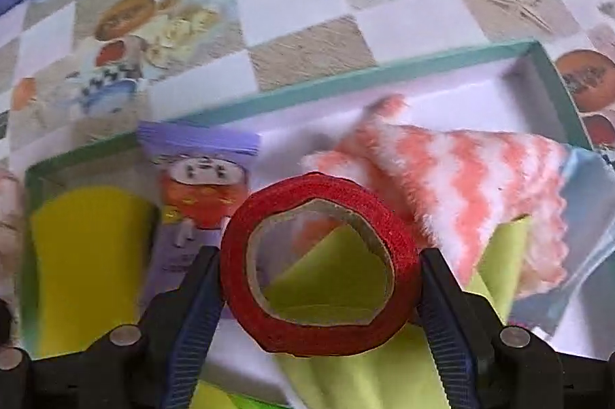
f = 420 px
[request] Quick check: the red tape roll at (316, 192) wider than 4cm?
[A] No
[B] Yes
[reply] B
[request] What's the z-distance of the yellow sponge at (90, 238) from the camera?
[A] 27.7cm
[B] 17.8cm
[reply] B
